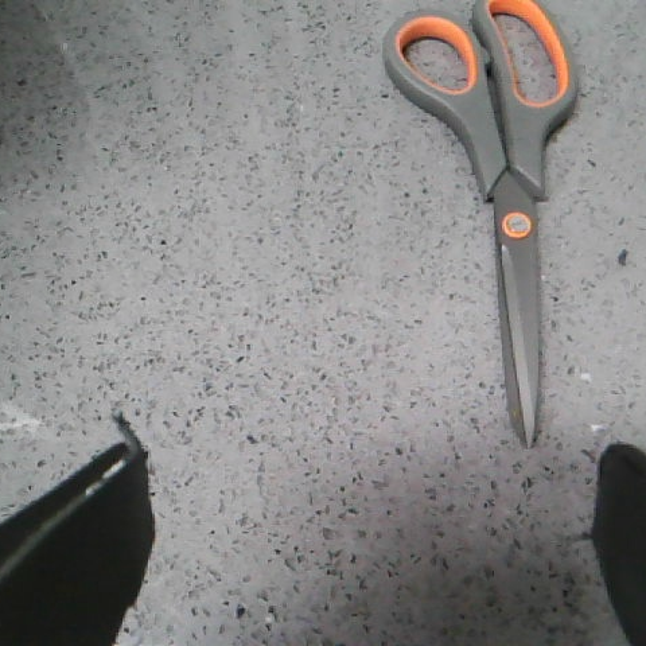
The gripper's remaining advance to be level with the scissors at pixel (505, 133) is 0.171m.
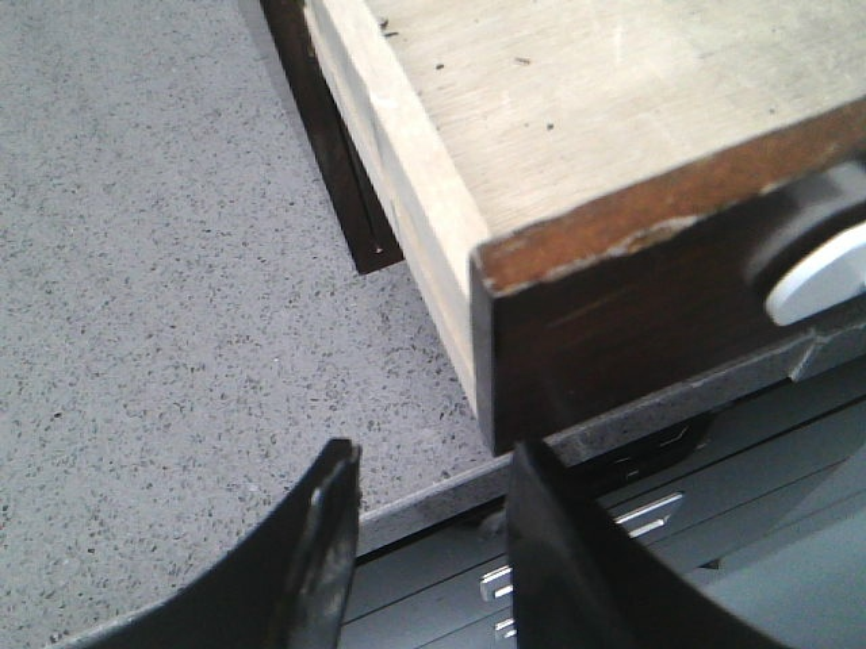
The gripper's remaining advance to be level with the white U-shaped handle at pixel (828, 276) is 0.009m.
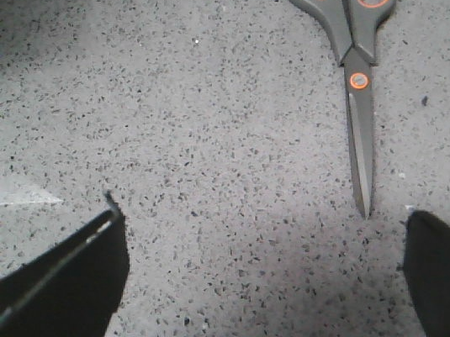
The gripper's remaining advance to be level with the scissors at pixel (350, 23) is 0.175m.
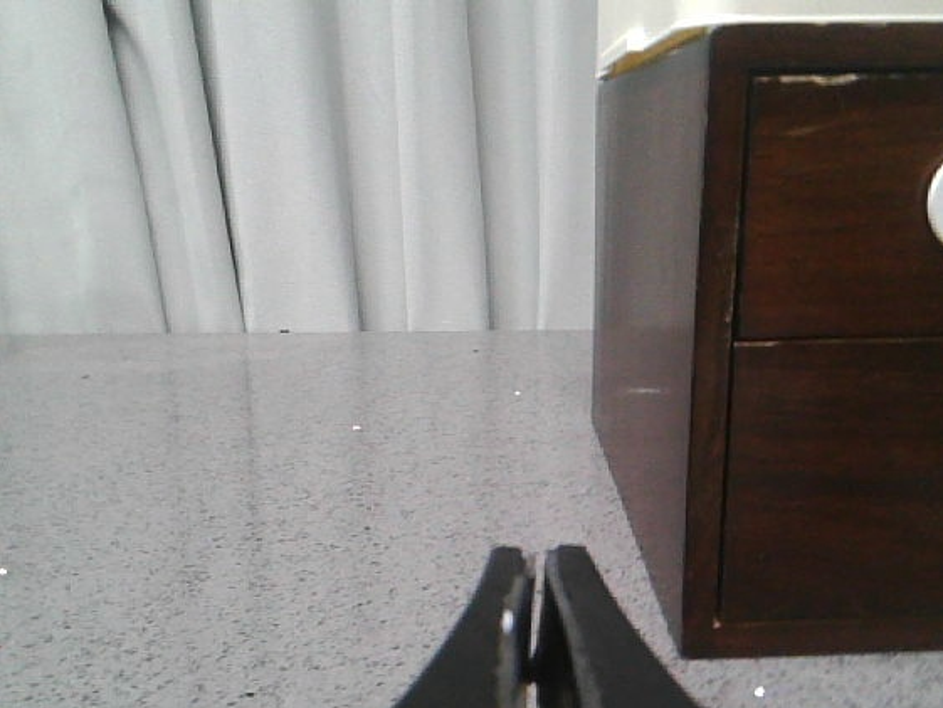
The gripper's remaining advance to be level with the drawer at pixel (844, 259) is 0.158m.
